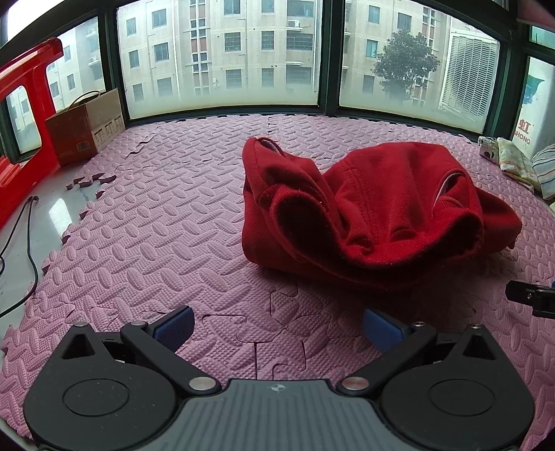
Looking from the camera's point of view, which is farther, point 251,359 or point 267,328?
point 267,328

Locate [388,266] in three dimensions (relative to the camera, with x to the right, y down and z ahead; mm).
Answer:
(67, 23, 146)

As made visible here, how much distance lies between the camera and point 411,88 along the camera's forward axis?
629 mm

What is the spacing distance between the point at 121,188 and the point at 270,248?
0.293 metres

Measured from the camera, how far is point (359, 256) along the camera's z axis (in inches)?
5.91

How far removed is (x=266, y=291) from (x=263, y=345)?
0.049 metres

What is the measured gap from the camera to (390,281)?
0.508 ft

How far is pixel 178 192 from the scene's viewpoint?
336 millimetres

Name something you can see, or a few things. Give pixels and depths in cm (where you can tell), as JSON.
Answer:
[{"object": "tree", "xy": [406, 64], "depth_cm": 58.3}, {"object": "black cable", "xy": [29, 244]}, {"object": "cardboard box", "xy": [86, 126], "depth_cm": 45.9}]

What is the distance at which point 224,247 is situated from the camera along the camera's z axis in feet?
0.822

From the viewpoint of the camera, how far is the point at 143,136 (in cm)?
54.3

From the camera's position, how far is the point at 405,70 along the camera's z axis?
59.5 centimetres

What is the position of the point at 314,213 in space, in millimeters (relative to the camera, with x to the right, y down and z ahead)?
(21, -7, 144)

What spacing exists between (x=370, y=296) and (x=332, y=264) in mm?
75

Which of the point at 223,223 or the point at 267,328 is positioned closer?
the point at 267,328

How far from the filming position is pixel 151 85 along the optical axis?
2.013 feet

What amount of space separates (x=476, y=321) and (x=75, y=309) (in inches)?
14.51
